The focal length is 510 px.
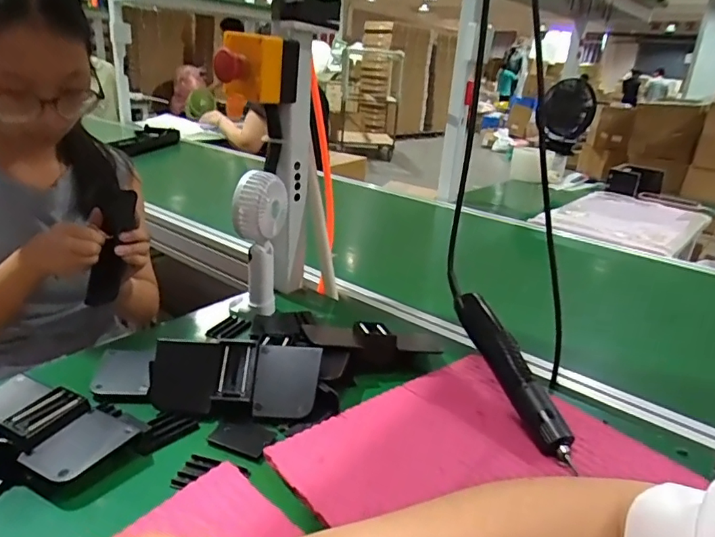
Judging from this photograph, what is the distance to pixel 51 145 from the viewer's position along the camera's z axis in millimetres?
717

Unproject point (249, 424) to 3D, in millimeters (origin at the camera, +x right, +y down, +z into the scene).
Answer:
(-103, 149, 489)

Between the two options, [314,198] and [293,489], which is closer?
[293,489]

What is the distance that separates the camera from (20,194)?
2.406ft

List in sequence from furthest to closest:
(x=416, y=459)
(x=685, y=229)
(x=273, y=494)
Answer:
1. (x=685, y=229)
2. (x=416, y=459)
3. (x=273, y=494)

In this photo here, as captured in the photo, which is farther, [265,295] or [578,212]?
[578,212]

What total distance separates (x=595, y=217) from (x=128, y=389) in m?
1.165

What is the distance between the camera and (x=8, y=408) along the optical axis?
1.510 feet

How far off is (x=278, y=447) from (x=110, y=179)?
1.915 ft

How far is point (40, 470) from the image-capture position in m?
0.398

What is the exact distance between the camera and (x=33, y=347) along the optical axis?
80.2 cm

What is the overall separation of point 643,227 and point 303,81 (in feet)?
3.091

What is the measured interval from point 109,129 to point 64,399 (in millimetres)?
2124

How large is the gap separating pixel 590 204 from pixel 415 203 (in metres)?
0.482

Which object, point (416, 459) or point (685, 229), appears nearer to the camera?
point (416, 459)

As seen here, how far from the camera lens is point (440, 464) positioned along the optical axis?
1.499 feet

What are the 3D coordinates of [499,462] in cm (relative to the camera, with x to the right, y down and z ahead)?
(12.8, 17.5, 46.2)

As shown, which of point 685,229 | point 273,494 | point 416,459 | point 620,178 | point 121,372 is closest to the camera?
point 273,494

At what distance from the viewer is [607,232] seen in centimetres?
119.5

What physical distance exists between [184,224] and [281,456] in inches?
28.01

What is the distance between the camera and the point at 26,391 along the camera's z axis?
0.481m

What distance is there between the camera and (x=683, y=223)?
1.276m

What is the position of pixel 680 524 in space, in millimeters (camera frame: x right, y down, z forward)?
(179, 142, 284)
